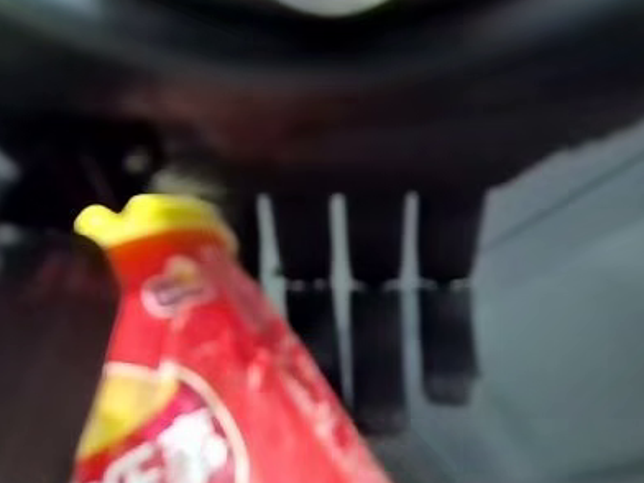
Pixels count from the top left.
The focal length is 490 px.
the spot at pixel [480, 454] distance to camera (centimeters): 38
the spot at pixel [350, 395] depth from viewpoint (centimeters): 10
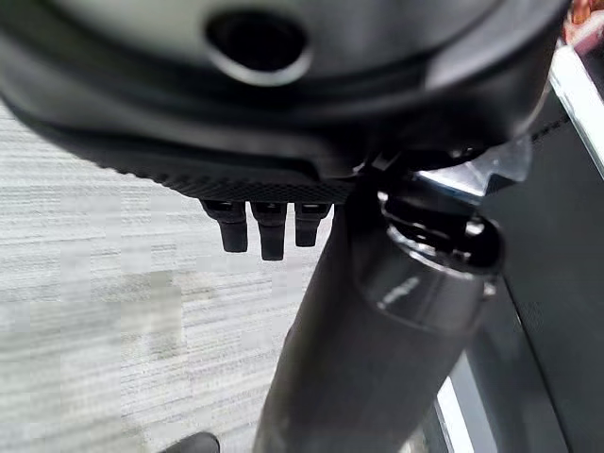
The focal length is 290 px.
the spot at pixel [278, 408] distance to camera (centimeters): 9
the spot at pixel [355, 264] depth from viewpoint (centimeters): 6
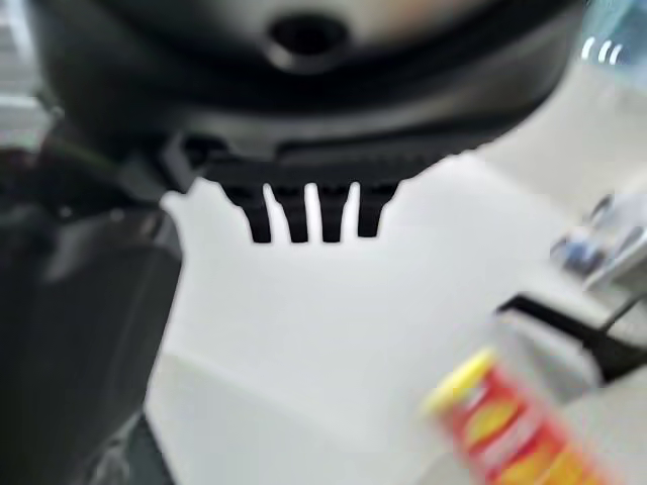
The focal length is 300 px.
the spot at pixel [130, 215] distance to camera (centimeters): 6
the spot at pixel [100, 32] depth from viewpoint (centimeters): 4
